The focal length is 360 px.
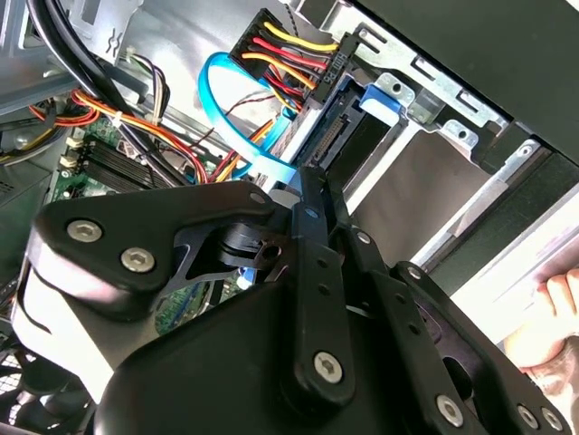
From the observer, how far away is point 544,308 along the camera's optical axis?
0.37 m

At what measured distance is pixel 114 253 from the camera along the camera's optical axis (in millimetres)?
71

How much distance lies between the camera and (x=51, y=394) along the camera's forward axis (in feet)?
1.01

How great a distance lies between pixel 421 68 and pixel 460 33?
0.052 ft

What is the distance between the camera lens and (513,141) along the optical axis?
5.59 inches

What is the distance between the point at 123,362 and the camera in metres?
0.06

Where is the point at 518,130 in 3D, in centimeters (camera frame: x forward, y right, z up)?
(13.9, 9.1, 3.3)

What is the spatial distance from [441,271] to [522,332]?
34.5cm

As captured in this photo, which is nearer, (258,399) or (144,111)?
(258,399)

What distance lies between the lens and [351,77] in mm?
150

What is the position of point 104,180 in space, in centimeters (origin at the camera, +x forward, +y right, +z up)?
(31.8, -16.4, 3.1)

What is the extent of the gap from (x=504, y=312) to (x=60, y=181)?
48.8cm

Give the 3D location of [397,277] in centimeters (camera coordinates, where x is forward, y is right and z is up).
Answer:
(11.3, 3.4, -2.0)

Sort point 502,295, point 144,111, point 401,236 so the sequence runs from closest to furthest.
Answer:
point 401,236, point 144,111, point 502,295

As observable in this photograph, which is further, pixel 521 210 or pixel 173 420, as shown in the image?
pixel 521 210

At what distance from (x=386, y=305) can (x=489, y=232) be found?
3.80 inches

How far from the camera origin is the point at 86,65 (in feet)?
0.64

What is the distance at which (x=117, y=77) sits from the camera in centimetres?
28.8

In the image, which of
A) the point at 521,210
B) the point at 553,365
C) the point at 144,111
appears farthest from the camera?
the point at 553,365

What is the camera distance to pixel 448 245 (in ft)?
0.54

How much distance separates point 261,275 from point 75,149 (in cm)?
25.9

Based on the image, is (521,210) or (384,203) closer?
(521,210)

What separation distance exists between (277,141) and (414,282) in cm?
14.7
